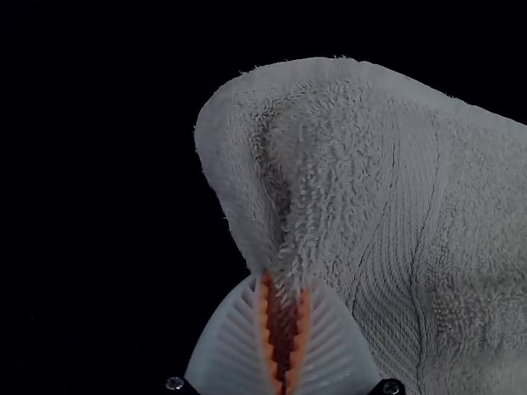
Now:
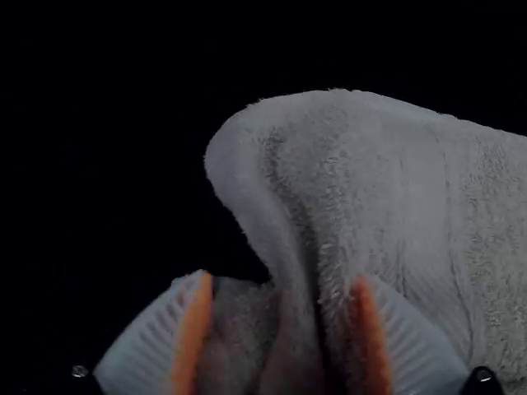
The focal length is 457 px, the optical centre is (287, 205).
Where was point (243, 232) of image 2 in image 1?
moved
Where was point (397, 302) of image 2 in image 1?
moved
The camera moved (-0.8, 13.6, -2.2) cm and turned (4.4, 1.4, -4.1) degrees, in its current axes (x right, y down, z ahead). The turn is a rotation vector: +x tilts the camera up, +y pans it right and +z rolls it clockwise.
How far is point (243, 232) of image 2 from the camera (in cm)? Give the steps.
Same point in image 1: it moved, so can't triangulate
Depth ≈ 13.2 cm
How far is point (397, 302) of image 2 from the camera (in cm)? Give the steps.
Same point in image 1: it moved, so can't triangulate
Depth ≈ 11.1 cm
